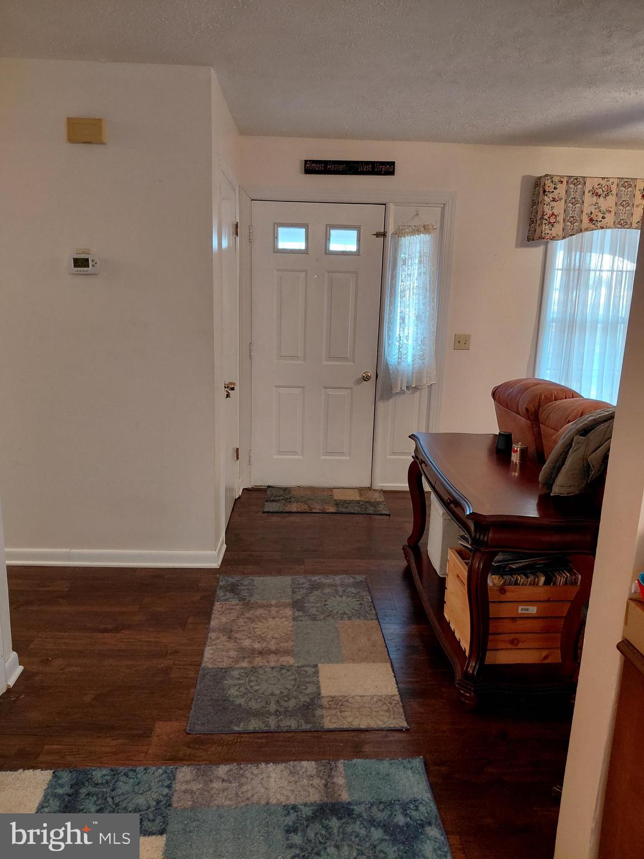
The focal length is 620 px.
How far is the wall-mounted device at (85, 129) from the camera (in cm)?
283.4
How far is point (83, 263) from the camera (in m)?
2.96
